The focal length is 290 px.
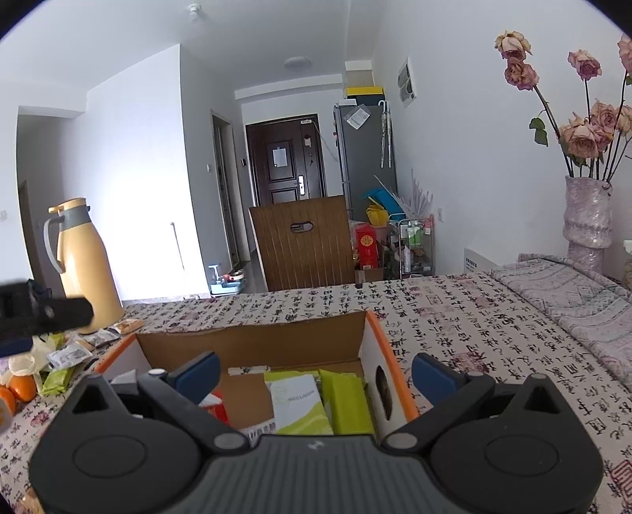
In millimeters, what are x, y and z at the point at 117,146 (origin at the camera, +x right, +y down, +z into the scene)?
(-2092, -1458, 2296)

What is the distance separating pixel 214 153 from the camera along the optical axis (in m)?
3.105

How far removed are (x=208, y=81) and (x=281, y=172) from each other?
1.989 m

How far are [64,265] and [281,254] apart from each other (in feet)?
2.628

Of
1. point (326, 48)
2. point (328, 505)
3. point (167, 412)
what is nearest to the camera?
point (328, 505)

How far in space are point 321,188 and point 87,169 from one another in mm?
3457

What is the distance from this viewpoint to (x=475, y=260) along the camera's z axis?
51.68 inches

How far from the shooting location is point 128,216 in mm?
2544

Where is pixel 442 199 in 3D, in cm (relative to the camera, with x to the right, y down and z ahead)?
(79.1, -54.5, 167.6)

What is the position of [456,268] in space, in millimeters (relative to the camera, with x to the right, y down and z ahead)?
(824, -101, 1604)

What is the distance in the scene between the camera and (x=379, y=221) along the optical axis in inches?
100.21

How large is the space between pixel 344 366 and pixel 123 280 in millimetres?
3278

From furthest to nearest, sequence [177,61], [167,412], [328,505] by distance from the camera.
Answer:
[177,61] > [167,412] > [328,505]

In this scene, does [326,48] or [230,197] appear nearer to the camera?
[326,48]

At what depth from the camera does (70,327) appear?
0.118 m

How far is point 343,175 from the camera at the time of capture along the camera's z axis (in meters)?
2.902

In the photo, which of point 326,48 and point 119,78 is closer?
point 119,78

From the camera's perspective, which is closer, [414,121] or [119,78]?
[414,121]

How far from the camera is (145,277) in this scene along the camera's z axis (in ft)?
9.038

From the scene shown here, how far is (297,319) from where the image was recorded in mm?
517

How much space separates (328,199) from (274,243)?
11.39 inches

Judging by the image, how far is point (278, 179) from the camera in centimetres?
453.0

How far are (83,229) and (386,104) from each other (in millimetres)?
2961
